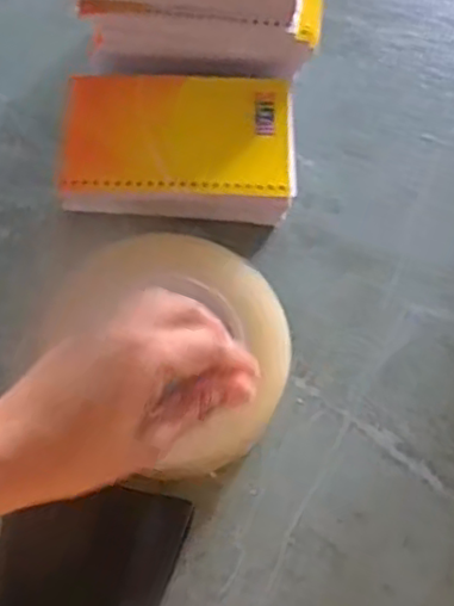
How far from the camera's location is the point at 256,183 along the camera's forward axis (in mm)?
448

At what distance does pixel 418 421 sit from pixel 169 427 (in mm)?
194

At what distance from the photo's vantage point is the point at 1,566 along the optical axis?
39.6 cm

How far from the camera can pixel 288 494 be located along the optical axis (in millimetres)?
442

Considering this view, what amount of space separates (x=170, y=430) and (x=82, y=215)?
0.217 metres

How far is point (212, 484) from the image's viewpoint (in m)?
0.433

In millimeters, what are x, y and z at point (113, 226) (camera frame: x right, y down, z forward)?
(-75, -51, 505)

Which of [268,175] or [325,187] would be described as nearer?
[268,175]

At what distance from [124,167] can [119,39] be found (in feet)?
0.273

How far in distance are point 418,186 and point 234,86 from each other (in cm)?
14.0

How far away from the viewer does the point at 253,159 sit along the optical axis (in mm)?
452

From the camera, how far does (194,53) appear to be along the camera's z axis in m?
0.470

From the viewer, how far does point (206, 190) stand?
448 mm

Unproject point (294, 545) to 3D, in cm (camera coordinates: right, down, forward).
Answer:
(3.7, 13.5, 43.5)

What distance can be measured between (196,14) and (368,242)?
17.6cm

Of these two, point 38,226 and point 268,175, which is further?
point 38,226

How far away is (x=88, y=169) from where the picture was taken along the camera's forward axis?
1.467 feet

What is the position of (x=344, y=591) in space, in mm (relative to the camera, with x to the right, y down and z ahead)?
(64, 158, 431)

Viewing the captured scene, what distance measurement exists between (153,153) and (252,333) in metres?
0.125

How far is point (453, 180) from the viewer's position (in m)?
0.518
